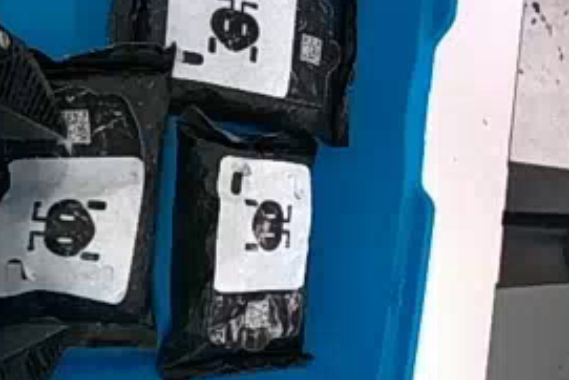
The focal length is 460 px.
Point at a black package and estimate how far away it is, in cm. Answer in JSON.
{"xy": [242, 204], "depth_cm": 21.2}
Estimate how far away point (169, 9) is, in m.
0.200
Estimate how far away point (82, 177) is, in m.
0.175
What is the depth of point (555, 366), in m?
1.796
